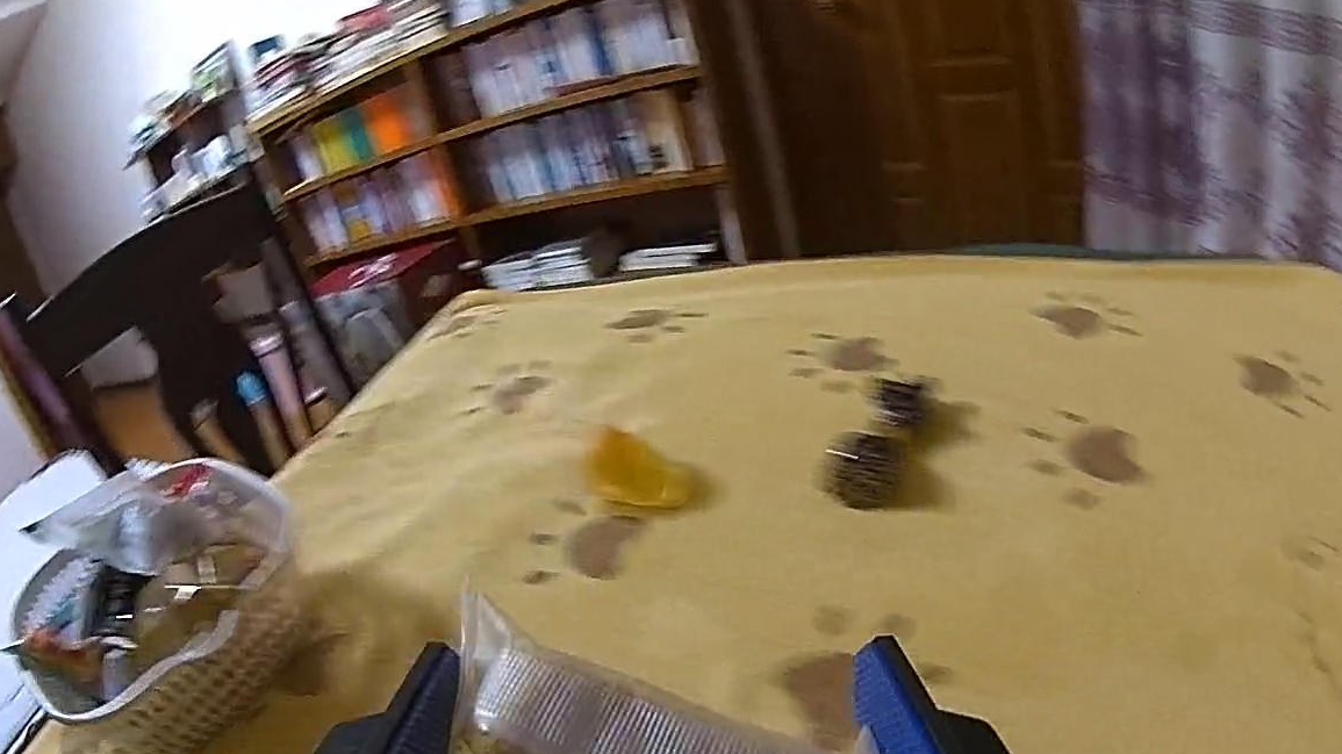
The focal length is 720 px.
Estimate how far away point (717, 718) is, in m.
0.103
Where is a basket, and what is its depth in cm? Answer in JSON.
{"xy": [202, 688], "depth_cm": 25.6}
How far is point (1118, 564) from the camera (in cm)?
24.9
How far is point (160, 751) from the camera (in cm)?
25.0
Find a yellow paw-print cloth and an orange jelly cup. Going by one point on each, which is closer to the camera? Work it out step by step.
Yellow paw-print cloth: pixel (1190, 630), depth ~ 21.2 cm
Orange jelly cup: pixel (638, 479), depth ~ 35.0 cm
Compare the depths: 21.2 < 35.0
Closer to the camera: yellow paw-print cloth
